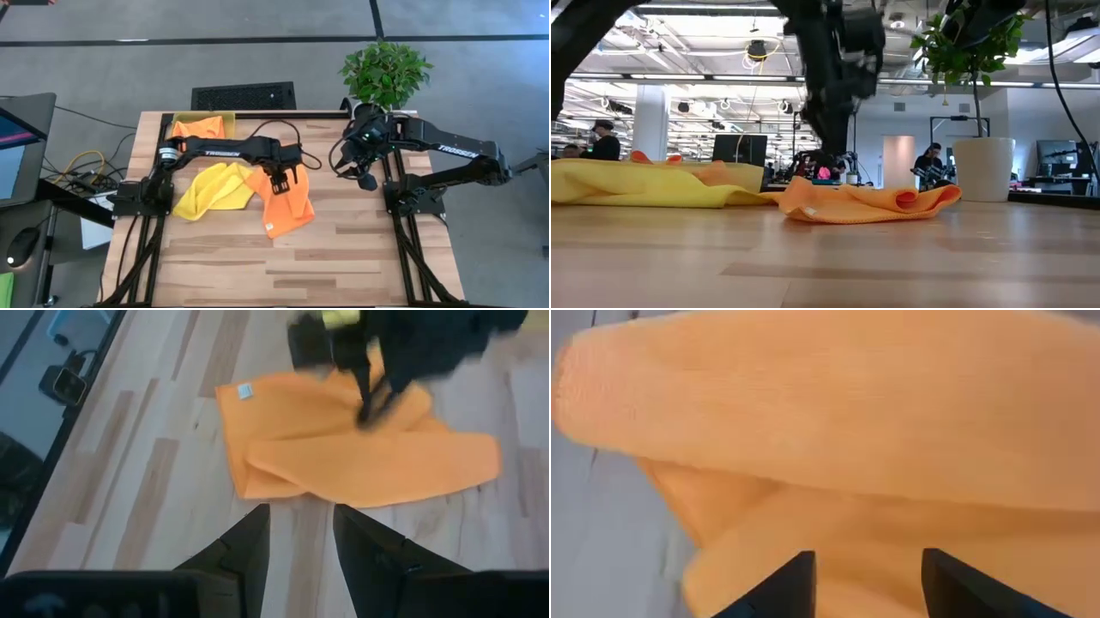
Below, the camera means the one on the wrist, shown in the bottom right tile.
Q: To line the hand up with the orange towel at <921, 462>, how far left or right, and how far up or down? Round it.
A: right 3 cm, up 2 cm
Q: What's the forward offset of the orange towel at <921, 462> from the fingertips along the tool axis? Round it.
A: about 6 cm
